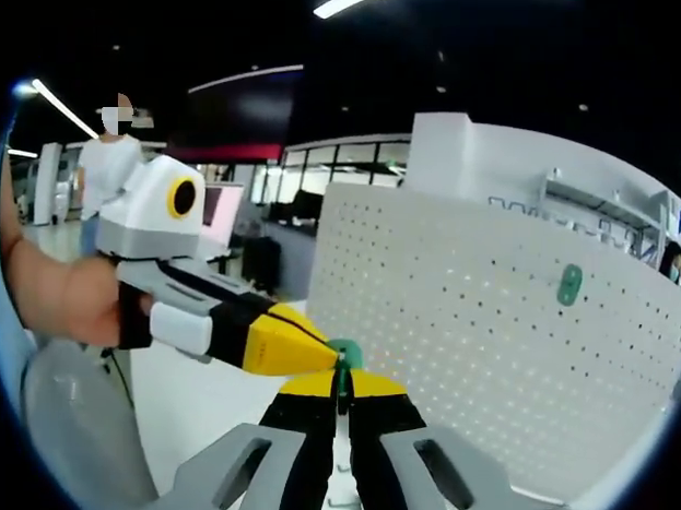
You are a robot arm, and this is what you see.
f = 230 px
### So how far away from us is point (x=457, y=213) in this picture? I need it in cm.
26

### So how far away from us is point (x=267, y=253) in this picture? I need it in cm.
256

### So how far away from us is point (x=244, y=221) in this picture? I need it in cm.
344

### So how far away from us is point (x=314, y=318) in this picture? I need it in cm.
47

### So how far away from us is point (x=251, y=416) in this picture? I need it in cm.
28

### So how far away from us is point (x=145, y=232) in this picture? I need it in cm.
10

